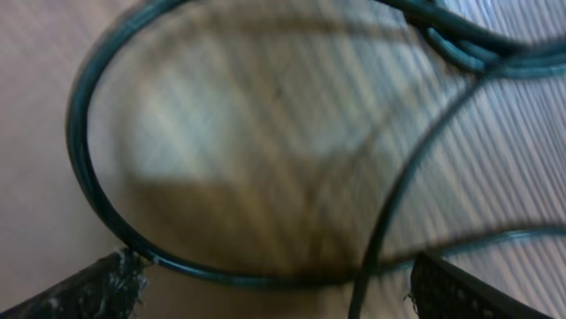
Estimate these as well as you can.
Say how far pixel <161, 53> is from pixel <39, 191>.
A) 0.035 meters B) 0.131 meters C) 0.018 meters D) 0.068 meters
D
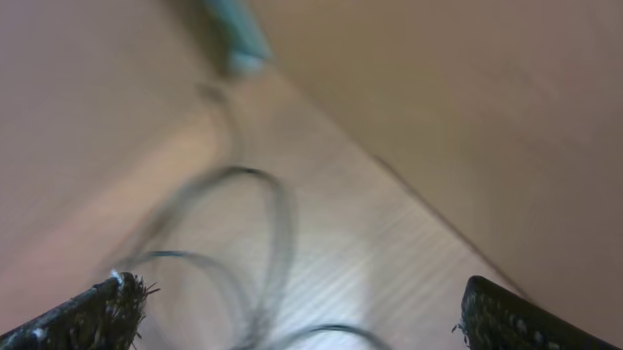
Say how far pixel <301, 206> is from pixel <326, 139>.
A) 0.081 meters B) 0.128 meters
A
